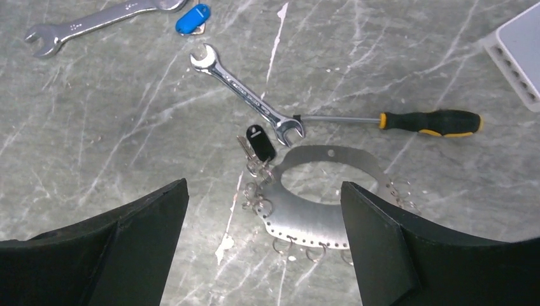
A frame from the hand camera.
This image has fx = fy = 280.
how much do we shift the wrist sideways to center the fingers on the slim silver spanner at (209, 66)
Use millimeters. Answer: 76 left
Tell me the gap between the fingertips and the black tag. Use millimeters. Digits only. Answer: 183
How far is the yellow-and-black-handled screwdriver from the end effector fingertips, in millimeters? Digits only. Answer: 237
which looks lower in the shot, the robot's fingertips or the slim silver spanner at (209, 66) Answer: the robot's fingertips
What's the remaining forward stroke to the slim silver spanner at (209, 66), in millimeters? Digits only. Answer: 216
